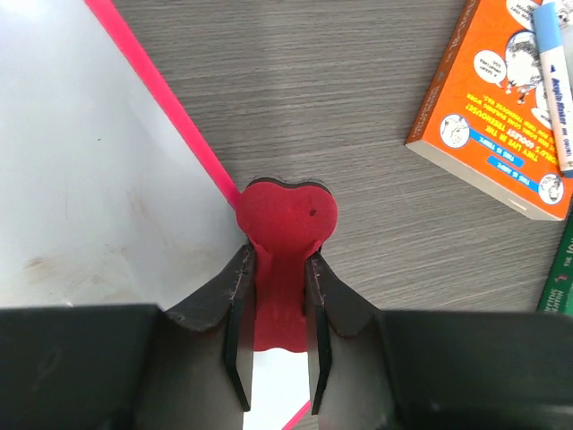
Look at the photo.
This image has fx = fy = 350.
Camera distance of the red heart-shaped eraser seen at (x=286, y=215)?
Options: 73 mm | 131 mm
131 mm
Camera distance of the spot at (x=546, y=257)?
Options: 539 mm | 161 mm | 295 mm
295 mm
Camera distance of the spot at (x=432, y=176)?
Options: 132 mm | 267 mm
267 mm
